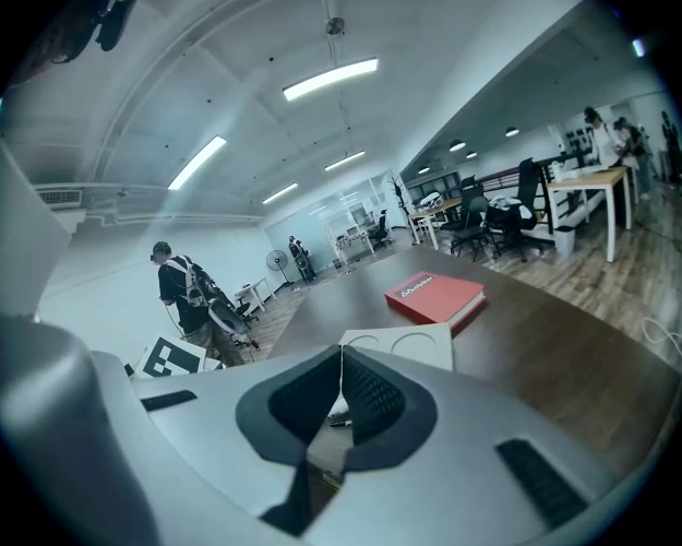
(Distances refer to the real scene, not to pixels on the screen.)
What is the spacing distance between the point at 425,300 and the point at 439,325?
0.122m

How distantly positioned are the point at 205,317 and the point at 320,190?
492.2cm

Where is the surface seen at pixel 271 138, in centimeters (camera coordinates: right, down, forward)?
(-152.6, -291.7, 279.1)

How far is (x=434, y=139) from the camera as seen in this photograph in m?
2.455

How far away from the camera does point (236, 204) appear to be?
436.2cm

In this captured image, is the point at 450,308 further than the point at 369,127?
No

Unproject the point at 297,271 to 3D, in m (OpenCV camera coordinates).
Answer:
(-1.547, -0.054, 5.716)

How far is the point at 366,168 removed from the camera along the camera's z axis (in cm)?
475.9

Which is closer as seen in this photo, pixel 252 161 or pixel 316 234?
pixel 252 161

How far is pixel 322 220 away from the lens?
5300 mm

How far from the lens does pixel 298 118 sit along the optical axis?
8.292 ft

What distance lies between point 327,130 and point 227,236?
3.867 meters

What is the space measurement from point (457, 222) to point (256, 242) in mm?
5444

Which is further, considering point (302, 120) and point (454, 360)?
point (302, 120)

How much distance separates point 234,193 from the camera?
4.166 meters

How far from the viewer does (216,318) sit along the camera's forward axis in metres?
1.321

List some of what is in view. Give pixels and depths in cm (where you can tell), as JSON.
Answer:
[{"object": "red book", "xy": [435, 297], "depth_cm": 38.0}, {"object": "person", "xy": [184, 288]}]

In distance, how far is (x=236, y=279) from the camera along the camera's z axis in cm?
388.5
